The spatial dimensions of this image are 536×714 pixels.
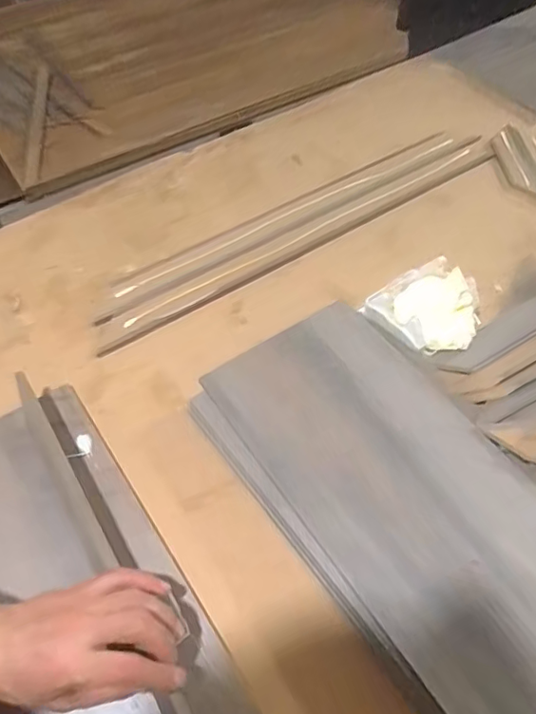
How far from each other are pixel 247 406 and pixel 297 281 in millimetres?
212

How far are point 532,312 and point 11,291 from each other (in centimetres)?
63.6

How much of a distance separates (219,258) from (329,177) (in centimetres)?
24.5

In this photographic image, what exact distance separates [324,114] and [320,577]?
0.70 metres

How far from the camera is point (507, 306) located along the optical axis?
662 millimetres

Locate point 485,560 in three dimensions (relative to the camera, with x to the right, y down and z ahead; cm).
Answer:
(18.2, 17.1, 44.4)

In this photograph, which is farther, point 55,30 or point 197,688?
point 55,30

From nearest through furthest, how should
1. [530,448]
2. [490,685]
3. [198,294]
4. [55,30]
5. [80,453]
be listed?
[490,685], [530,448], [80,453], [198,294], [55,30]

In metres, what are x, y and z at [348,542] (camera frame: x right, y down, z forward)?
(0.072, 0.167, 0.478)

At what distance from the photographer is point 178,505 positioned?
0.52m

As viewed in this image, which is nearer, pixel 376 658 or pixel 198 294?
pixel 376 658

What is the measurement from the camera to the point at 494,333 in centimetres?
62.0

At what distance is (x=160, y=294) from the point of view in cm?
66.6

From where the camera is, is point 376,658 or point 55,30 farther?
point 55,30

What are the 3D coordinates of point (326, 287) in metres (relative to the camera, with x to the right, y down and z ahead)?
(0.075, -0.089, 0.677)

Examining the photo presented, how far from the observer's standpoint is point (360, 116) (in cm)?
83.9

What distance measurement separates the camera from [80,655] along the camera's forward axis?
36.1 centimetres

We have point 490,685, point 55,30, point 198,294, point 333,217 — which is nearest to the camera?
point 490,685

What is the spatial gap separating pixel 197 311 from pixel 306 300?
137 millimetres

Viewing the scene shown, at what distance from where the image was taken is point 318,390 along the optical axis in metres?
0.55

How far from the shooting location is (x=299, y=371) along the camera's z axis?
557mm

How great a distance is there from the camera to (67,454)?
537 mm

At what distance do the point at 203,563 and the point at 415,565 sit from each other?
0.19 metres
